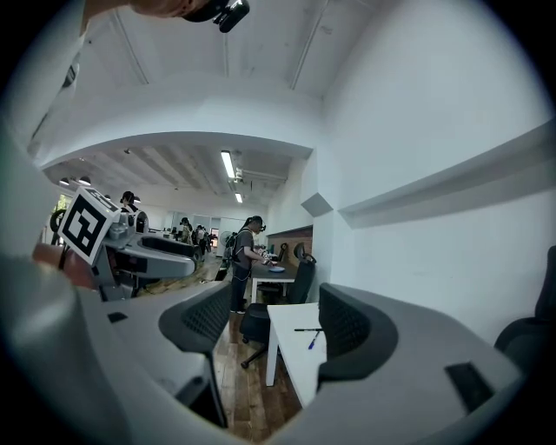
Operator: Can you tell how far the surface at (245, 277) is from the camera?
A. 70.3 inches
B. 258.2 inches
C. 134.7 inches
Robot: A
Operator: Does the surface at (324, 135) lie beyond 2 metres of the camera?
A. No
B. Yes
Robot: A
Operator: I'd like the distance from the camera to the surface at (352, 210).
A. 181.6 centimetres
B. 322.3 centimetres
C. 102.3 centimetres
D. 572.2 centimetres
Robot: C
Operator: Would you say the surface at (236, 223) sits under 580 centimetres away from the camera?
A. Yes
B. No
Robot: A
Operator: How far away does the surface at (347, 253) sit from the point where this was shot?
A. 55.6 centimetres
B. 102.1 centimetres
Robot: B
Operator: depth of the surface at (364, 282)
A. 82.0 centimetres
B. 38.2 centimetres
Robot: A
